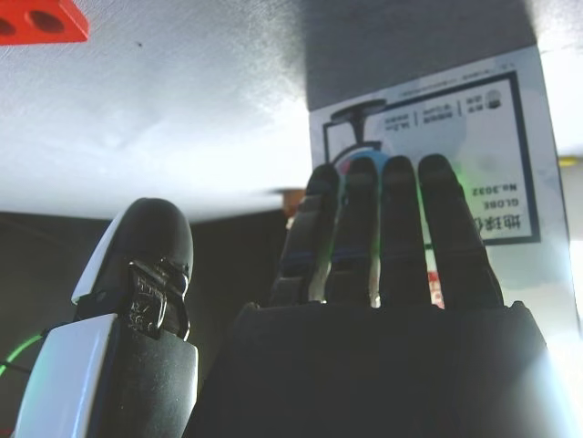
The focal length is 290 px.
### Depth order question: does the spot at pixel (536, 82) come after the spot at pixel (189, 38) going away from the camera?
yes

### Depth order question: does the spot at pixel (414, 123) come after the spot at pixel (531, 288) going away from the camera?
yes

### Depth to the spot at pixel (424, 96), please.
The depth is 17.7 cm.

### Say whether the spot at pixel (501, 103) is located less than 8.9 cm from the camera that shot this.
no

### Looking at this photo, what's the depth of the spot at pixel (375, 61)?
Estimated at 16.1 cm.

